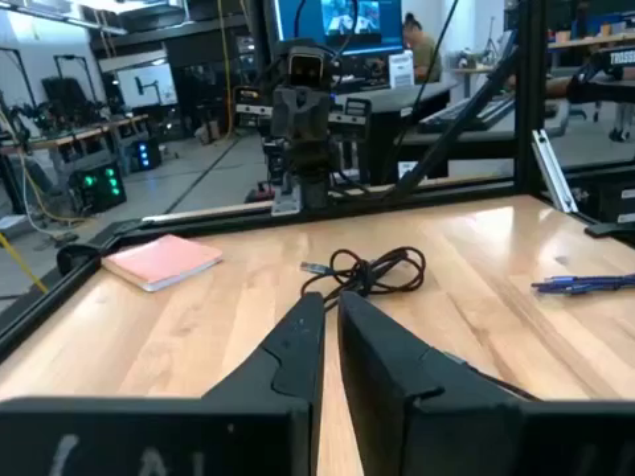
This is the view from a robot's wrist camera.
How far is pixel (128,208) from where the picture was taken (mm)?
4382 millimetres
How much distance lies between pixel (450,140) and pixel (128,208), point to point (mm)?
4264 millimetres
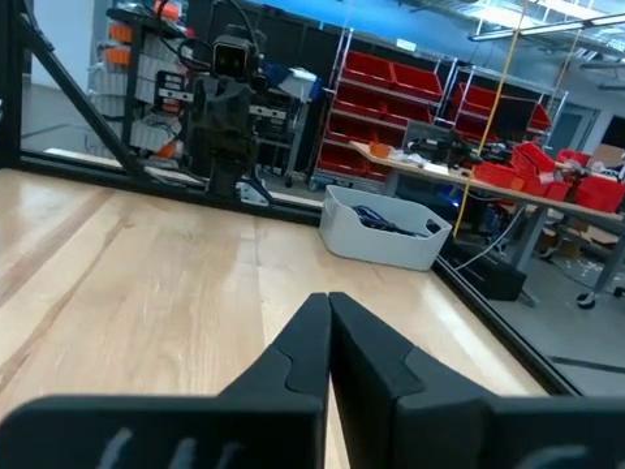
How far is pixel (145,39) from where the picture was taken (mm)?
2266 millimetres
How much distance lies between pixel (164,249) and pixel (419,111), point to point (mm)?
4040 millimetres
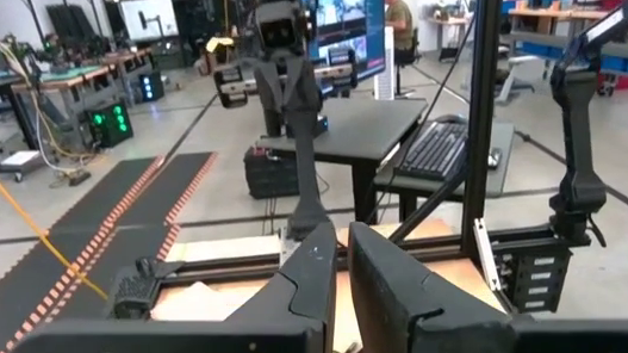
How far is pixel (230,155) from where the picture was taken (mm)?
3956 millimetres
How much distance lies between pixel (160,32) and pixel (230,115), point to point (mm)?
1771 millimetres
